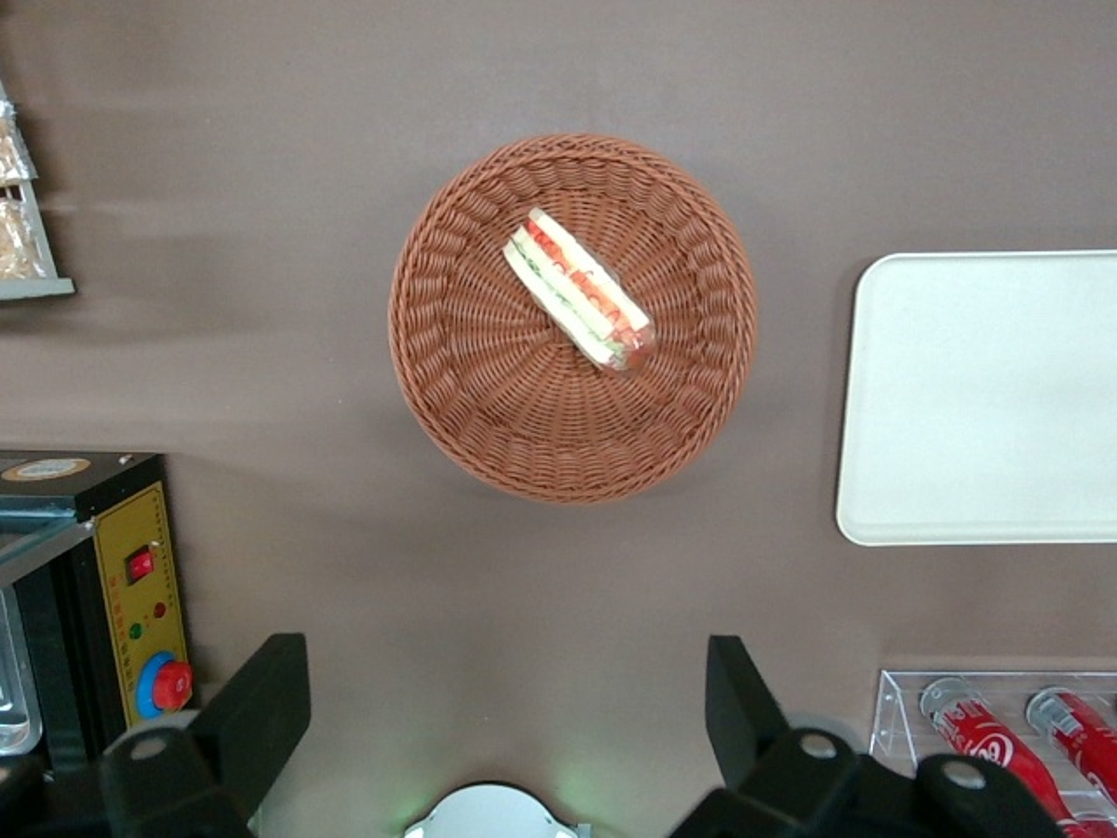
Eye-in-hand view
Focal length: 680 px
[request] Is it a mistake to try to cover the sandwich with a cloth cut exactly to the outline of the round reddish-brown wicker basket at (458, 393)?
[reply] no
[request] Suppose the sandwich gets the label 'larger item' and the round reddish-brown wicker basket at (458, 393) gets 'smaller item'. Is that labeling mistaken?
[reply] yes
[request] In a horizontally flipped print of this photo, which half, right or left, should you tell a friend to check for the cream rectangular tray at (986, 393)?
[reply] left
